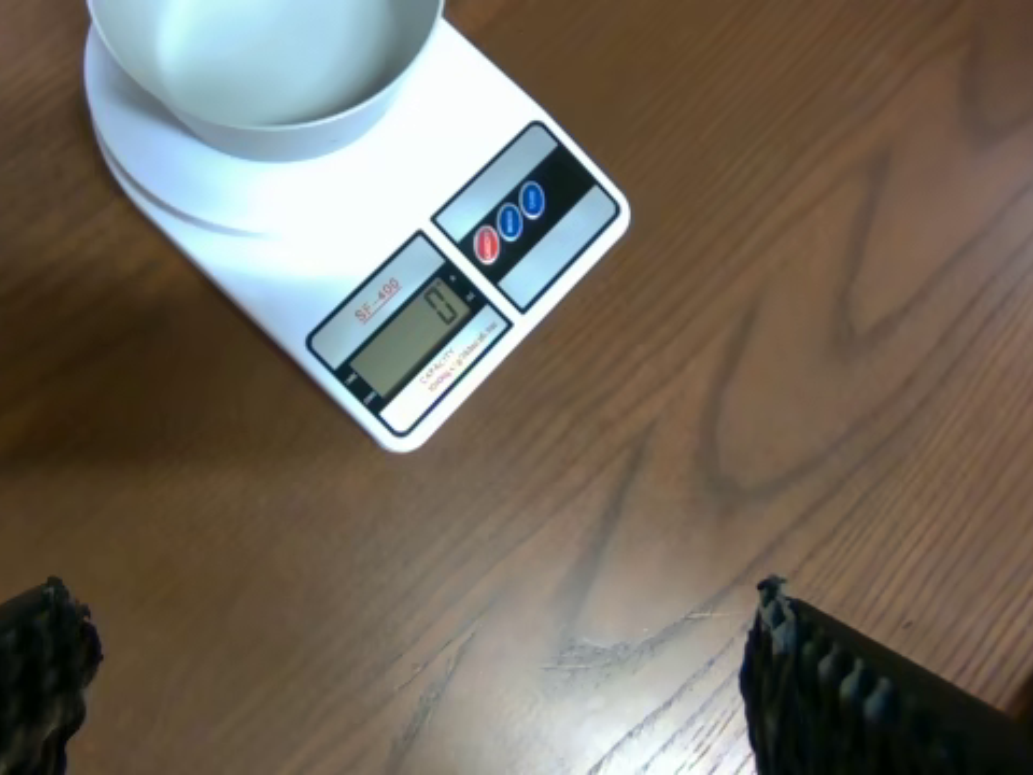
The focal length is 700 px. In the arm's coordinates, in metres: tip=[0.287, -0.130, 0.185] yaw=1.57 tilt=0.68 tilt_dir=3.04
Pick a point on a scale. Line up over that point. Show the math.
Scale: at (399, 248)
Spot straight below the gripper: (379, 573)
Error right in the picture ≈ 0.004 m
Error up in the picture ≈ 0.128 m
Picture right, in the arm's axes = (cos(yaw), sin(yaw)) = (cos(1.57), sin(1.57)) = (0.001, 1.000)
Picture up, in the arm's axes = (-sin(yaw), cos(yaw)) = (-1.000, 0.001)
Move = error right * picture right + error up * picture up = 0.004 * (0.001, 1.000) + 0.128 * (-1.000, 0.001) = (-0.128, 0.004) m
Target = tip + move = (0.287, -0.130) + (-0.128, 0.004) = (0.159, -0.126) m
Distance to move = sqrt((-0.128)^2 + 0.004^2) = 0.128 m
Lined up before moving (within 0.02 m)? 0.128 >= 0.02, so no
